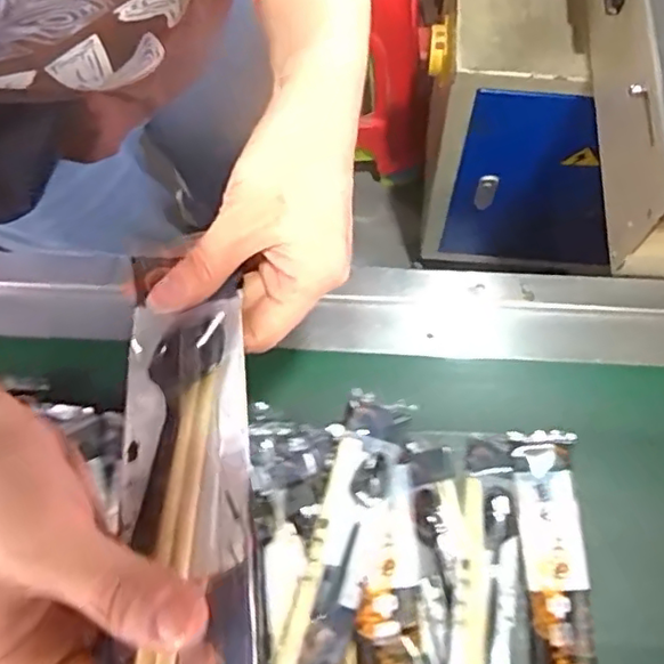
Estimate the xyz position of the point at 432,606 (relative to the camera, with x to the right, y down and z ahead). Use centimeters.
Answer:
(7.8, 20.4, 54.5)

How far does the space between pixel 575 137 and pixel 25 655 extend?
0.855 metres

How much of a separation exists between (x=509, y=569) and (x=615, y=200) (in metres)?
0.340

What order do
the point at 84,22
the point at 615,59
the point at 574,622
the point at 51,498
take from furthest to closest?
the point at 615,59, the point at 574,622, the point at 84,22, the point at 51,498

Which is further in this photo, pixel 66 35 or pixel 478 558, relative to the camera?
pixel 478 558

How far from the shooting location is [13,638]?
228 mm

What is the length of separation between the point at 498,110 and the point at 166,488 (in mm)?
793

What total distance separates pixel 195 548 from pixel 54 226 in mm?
403

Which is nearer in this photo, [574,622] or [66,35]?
[66,35]

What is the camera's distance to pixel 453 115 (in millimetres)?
783

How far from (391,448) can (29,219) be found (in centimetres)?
33.6

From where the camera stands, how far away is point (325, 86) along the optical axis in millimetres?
278

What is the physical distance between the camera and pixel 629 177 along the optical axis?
584 millimetres

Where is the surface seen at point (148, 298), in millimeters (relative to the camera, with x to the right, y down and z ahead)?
(-78, -16, 299)

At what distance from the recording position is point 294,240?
0.922ft

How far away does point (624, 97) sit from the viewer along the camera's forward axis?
59.2 centimetres

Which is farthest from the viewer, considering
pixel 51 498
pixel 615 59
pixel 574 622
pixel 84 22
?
pixel 615 59

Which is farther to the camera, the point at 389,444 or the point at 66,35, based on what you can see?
the point at 389,444

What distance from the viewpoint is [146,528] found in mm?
255

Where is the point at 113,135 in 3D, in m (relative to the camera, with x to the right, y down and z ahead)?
(-0.155, -0.142, 0.480)

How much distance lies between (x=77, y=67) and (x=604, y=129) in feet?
1.735

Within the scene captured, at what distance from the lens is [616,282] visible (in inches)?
24.48

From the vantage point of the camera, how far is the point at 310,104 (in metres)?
0.276
